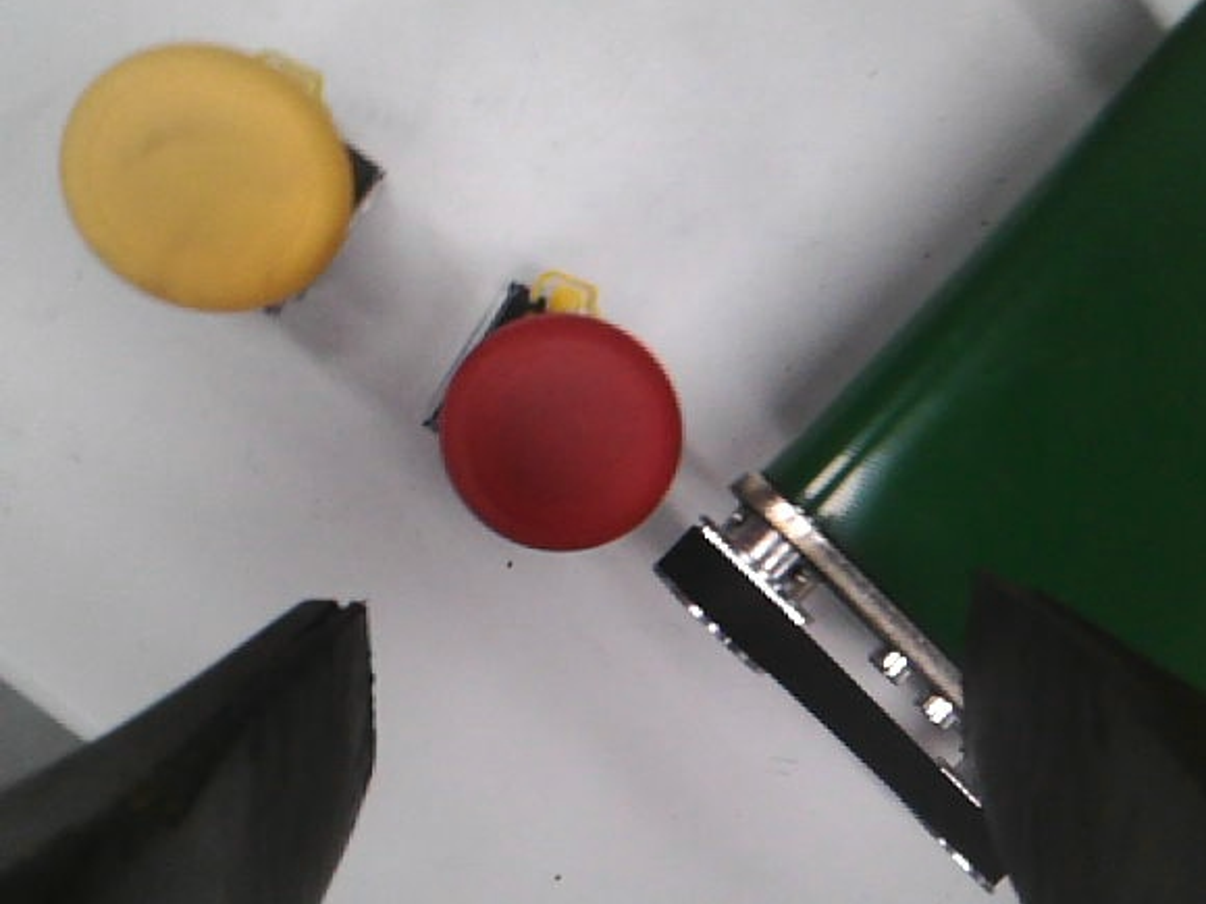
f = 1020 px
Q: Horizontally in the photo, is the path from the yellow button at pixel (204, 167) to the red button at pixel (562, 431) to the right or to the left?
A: right
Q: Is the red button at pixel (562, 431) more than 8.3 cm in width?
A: no
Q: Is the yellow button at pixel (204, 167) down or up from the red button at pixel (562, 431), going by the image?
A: up
